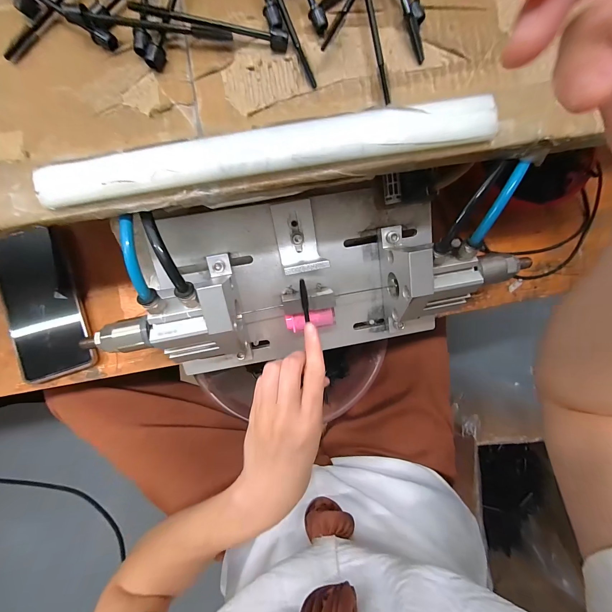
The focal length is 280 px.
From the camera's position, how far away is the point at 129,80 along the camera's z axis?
0.188 meters

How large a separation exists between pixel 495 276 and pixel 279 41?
25.6 centimetres

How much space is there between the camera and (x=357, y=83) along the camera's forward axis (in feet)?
0.620

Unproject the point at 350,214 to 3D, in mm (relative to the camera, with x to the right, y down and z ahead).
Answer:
(44, -90, 276)

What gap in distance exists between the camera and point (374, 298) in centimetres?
29.8

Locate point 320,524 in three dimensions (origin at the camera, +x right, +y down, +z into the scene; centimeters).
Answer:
(1.4, 21.7, 27.8)

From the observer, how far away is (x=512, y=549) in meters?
0.796

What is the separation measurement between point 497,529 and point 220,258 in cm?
112.4

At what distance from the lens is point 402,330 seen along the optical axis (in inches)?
12.22

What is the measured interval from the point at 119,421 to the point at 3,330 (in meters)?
0.170

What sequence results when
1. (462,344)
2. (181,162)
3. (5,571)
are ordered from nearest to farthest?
(181,162) → (462,344) → (5,571)

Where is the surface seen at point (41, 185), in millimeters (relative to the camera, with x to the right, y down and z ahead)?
(-166, -75, 175)

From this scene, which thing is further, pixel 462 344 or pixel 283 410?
pixel 462 344

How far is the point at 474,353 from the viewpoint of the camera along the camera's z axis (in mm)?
704

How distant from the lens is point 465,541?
34.2 cm

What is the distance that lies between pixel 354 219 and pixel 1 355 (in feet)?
1.351

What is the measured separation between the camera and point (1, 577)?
1.345 m

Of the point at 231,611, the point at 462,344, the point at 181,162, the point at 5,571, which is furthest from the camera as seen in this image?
the point at 5,571

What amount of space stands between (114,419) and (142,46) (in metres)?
0.410

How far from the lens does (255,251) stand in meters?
0.272

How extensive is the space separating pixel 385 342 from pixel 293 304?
0.295 meters

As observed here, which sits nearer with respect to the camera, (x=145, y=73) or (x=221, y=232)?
(x=145, y=73)

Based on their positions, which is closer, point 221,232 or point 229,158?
point 229,158
